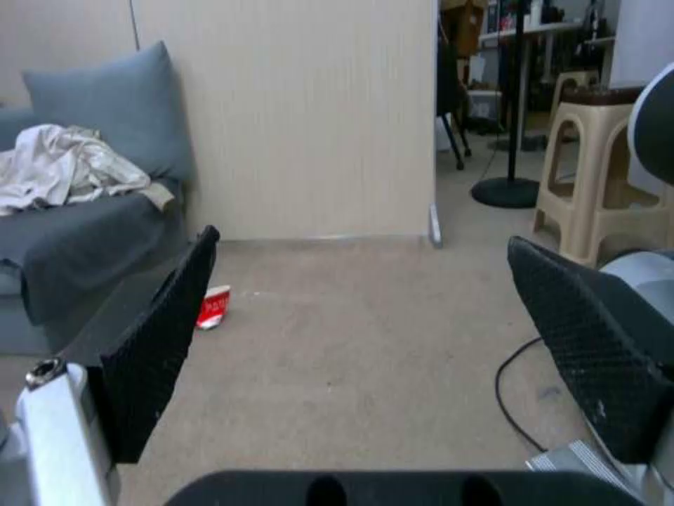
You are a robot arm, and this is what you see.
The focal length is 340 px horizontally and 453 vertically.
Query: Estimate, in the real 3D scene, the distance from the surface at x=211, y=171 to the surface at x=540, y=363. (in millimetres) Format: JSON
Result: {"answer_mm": 1404}
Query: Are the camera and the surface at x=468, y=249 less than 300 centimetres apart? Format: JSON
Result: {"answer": true}
